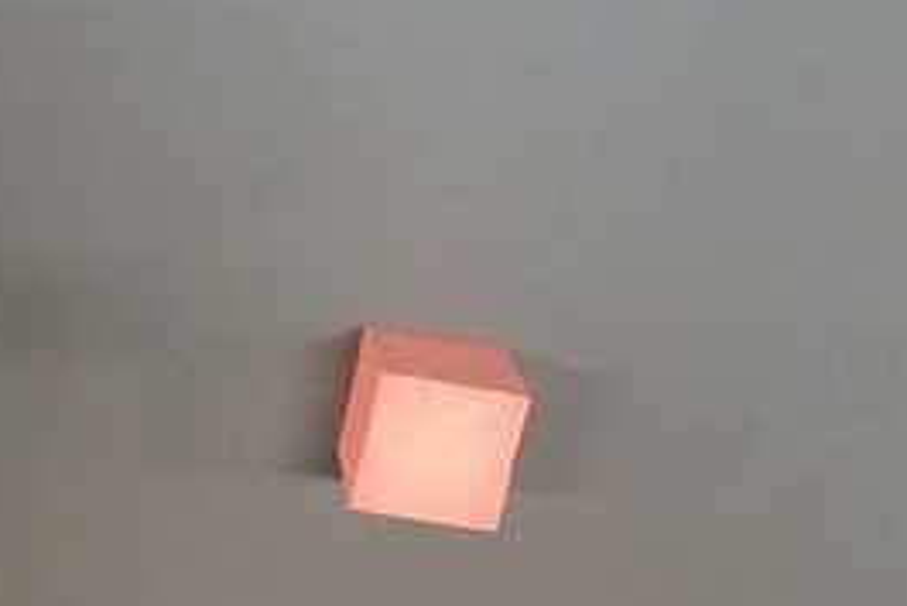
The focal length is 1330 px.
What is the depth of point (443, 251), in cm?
55.8
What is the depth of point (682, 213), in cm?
55.1
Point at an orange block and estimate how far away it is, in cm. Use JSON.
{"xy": [436, 405], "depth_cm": 52.1}
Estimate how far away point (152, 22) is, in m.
0.521
